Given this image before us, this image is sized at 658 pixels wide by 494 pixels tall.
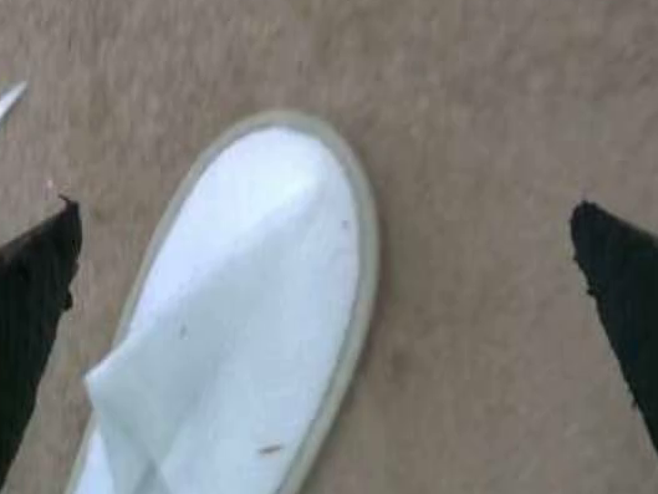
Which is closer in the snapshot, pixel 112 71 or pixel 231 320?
pixel 231 320

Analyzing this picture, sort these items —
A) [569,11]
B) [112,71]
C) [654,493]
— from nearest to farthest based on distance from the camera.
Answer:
[654,493] < [569,11] < [112,71]

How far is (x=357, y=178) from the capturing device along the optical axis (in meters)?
0.263

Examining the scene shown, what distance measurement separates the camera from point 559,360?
0.253 metres

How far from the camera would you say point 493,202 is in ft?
0.886

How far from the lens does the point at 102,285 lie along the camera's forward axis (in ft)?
1.005

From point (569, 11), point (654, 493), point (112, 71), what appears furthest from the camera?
point (112, 71)

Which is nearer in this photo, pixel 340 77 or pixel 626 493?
pixel 626 493

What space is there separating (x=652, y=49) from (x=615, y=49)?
0.014m

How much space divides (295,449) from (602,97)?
175 mm

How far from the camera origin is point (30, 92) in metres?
0.340

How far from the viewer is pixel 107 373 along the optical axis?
0.809 feet

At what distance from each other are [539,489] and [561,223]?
8.3 centimetres

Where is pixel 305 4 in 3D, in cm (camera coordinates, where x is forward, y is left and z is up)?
(30.8, 1.3, 9.4)

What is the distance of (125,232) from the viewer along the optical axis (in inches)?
12.17

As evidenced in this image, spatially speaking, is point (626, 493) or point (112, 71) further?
point (112, 71)

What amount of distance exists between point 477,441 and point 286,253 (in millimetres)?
99

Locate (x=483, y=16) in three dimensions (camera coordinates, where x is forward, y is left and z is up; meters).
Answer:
(0.285, -0.071, 0.081)

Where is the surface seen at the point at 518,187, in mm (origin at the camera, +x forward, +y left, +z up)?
(269, -82, 20)

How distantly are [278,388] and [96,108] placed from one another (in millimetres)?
167

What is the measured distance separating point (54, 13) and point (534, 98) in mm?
273

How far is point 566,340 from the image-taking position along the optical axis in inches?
10.00

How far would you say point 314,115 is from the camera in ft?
0.970
